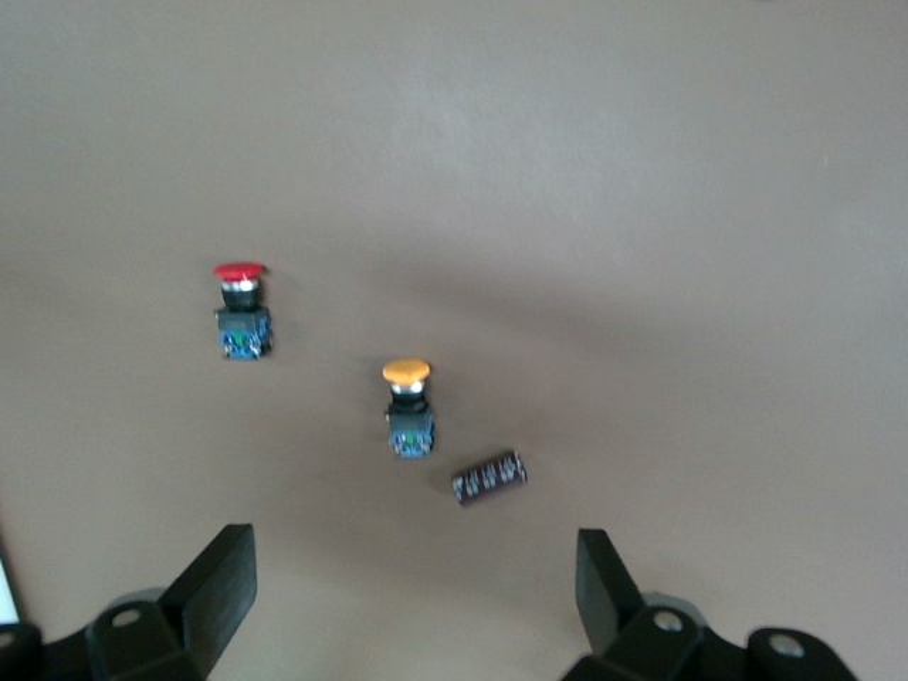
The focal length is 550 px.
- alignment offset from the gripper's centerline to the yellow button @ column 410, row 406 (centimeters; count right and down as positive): [-2.6, 2.8]
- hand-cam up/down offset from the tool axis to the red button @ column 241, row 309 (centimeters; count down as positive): -5.3
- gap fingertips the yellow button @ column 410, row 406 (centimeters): 29.9
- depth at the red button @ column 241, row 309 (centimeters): 45.3
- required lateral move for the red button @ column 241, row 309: left
